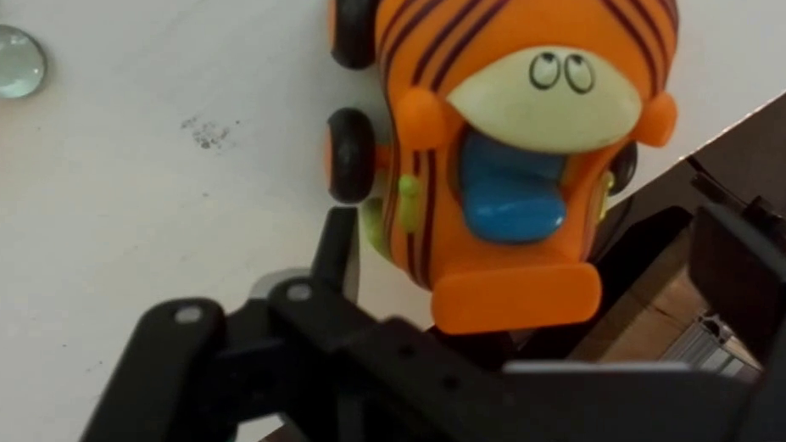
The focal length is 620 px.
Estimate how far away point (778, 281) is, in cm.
12.5
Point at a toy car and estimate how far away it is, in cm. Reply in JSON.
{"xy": [511, 24], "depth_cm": 14.2}
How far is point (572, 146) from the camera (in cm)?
14.5
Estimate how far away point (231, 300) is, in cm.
21.7
